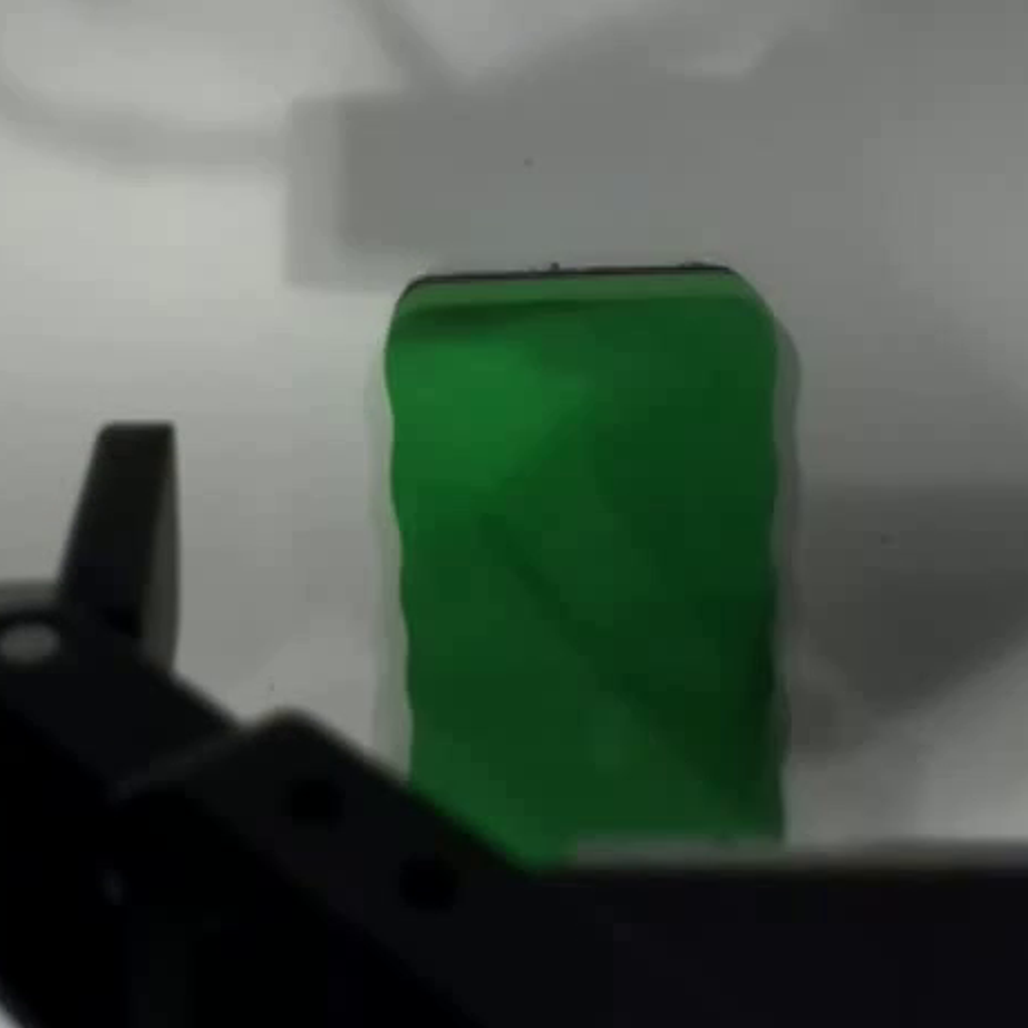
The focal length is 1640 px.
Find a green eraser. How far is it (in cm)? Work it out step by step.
Location: (585, 380)
Edge pixels: (399, 573), (769, 557)
Span in pixels = √((769 − 399)² + (573 − 557)²) = 370 px
True span ≈ 5.4 cm
Depth = focal length × true span / span in pixels = 1640 × 5.4 / 370 = 23.9 cm
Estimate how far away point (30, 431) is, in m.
0.264
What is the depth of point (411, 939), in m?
0.081
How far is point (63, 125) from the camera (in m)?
0.251
